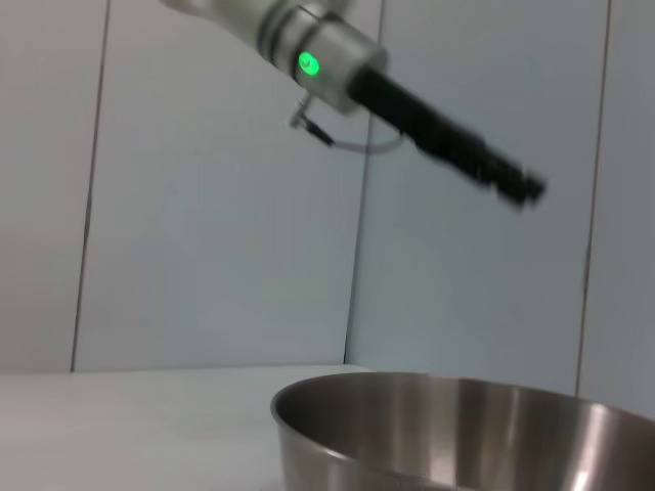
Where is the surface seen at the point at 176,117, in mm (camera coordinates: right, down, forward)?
(-203, -167, 800)

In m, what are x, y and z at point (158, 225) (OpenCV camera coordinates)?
(-0.227, -0.028, 0.799)

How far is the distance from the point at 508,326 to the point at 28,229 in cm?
57.7

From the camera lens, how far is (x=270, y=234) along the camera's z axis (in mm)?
894

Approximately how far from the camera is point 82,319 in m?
0.756

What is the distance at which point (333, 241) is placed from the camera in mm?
959

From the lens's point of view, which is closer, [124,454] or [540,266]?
[124,454]

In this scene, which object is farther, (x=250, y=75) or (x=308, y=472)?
(x=250, y=75)

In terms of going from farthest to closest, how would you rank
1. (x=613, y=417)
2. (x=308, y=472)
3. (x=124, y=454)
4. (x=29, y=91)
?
1. (x=29, y=91)
2. (x=124, y=454)
3. (x=613, y=417)
4. (x=308, y=472)

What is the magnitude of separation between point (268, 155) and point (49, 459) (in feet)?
1.720

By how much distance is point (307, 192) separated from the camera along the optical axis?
3.035 ft

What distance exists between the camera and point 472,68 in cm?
82.7

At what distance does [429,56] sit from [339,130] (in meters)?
0.169

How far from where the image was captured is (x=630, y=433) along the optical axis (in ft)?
1.178

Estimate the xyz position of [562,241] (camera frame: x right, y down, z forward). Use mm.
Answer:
(260, -6, 711)

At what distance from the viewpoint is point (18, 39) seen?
692mm

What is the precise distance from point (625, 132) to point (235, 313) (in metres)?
0.539

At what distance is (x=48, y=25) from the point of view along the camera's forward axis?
70.7 centimetres

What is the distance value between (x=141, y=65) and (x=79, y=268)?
0.259 metres

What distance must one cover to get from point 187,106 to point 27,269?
0.279 metres

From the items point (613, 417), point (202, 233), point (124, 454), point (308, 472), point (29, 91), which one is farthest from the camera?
point (202, 233)

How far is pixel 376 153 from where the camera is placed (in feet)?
3.189

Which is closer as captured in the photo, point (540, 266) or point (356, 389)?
point (356, 389)
